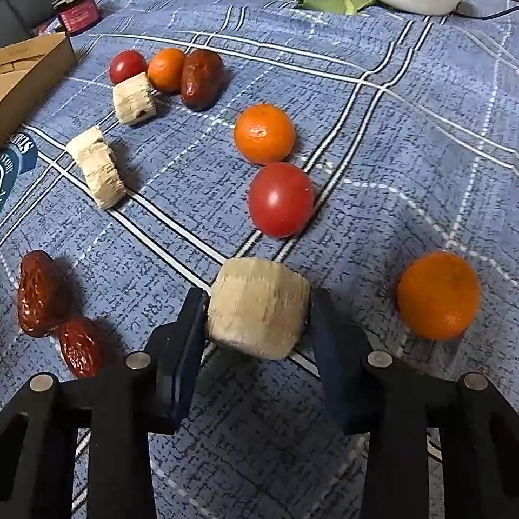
### Not the length, the width: how wide is the white chunk near [257, 311] in cm?
3.2

### How far does the orange near [437, 289] sit from the white chunk near [257, 311] in cm?
6.3

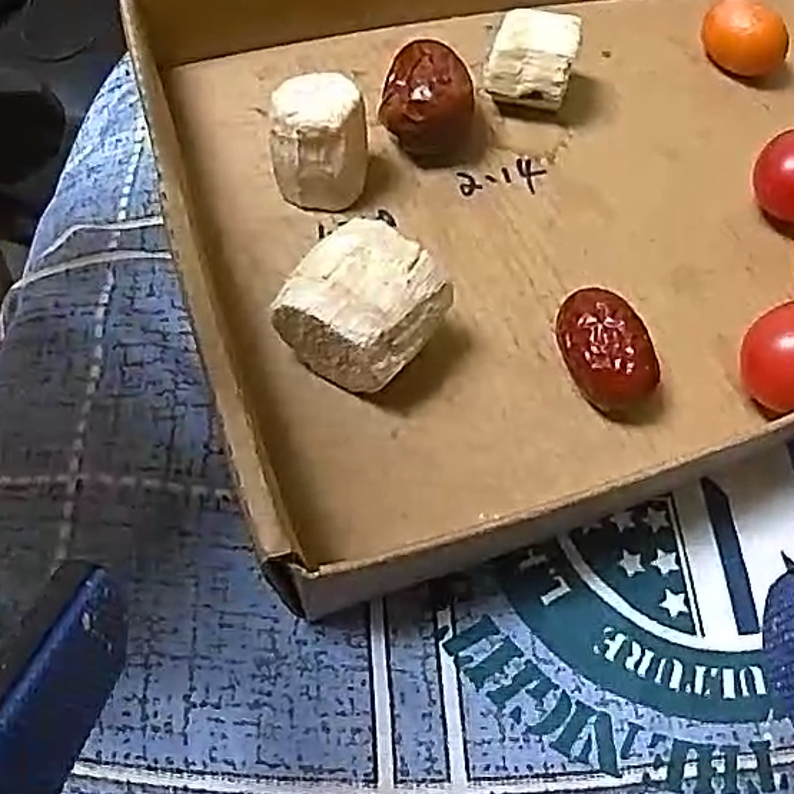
### Not the length, the width: how wide is the large wrinkled red date near [603, 334] in cm?
2.1

### How far does the large wrinkled red date near [603, 334] sit from the shallow cardboard tray near [364, 495] in cm?
6.8

